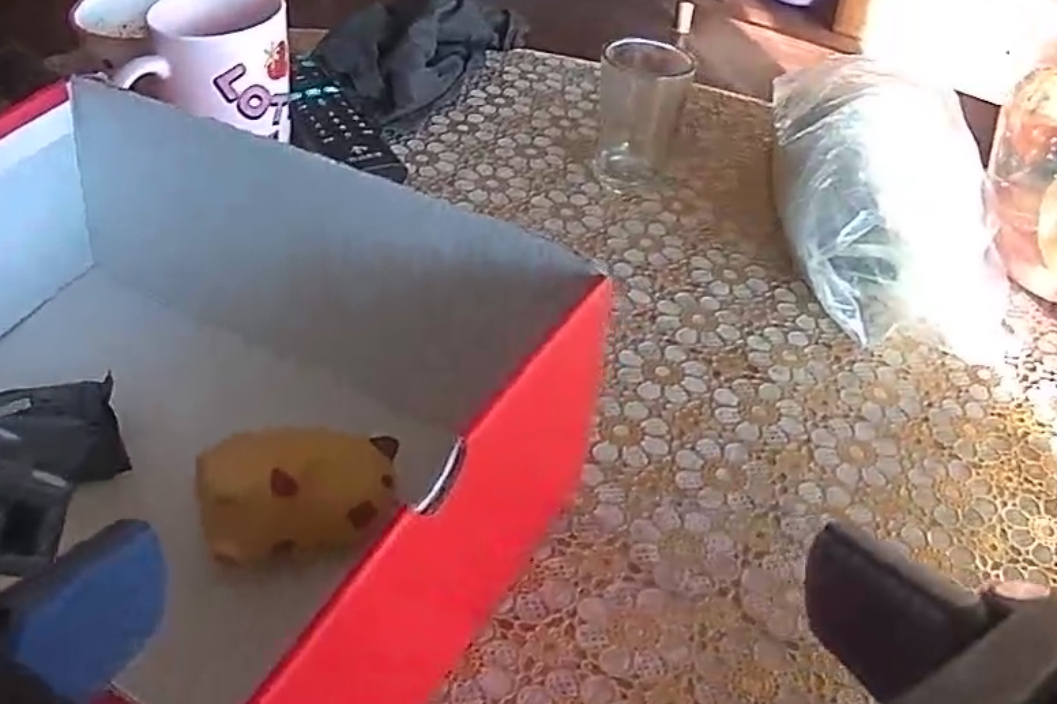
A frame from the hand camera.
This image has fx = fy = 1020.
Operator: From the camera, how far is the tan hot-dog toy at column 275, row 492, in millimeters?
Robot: The depth is 344 millimeters.
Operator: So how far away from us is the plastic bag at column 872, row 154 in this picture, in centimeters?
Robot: 49.2 centimeters from the camera.
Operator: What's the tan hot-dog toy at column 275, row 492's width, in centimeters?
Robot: It measures about 4.5 centimeters.
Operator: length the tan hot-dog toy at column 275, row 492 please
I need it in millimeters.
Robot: Best guess, 71 millimeters.
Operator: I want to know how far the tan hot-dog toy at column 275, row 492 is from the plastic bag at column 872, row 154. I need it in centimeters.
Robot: They're about 33.8 centimeters apart.
